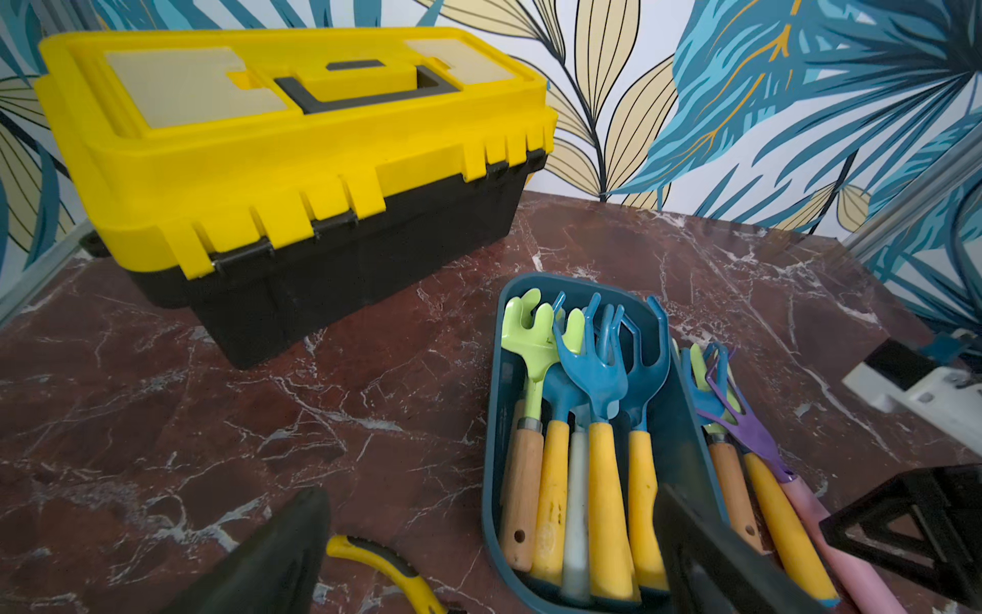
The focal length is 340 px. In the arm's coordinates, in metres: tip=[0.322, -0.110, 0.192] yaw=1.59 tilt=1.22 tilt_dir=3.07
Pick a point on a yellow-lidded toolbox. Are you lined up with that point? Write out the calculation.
Yellow-lidded toolbox: pixel (291, 167)
Going straight down, the gripper lands at: (426, 580)
Offset right in the image ≈ -0.115 m
Offset up in the image ≈ 0.167 m
Image right, in the arm's axes = (cos(yaw), sin(yaw)) = (cos(1.59), sin(1.59)) = (-0.019, 1.000)
Image up, in the arm's axes = (-sin(yaw), cos(yaw)) = (-1.000, -0.019)
Move = offset right * image right + offset up * image up = -0.115 * (-0.019, 1.000) + 0.167 * (-1.000, -0.019) = (-0.165, -0.118) m
Target = tip + move = (0.322, -0.110) + (-0.165, -0.118) = (0.157, -0.228) m
Distance to move = sqrt((-0.165)^2 + (-0.118)^2) = 0.203 m
Lined up (within 0.02 m)? 0.203 >= 0.02, so no
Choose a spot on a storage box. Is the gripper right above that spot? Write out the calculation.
Storage box: pixel (683, 465)
Going straight down, the gripper lands at: (426, 580)
Offset right in the image ≈ 0.186 m
Offset up in the image ≈ 0.067 m
Image right, in the arm's axes = (cos(yaw), sin(yaw)) = (cos(1.59), sin(1.59)) = (-0.019, 1.000)
Image up, in the arm's axes = (-sin(yaw), cos(yaw)) = (-1.000, -0.019)
Move = offset right * image right + offset up * image up = 0.186 * (-0.019, 1.000) + 0.067 * (-1.000, -0.019) = (-0.071, 0.185) m
Target = tip + move = (0.322, -0.110) + (-0.071, 0.185) = (0.251, 0.075) m
Distance to move = sqrt((-0.071)^2 + 0.185^2) = 0.198 m
Lined up (within 0.02 m)? 0.198 >= 0.02, so no
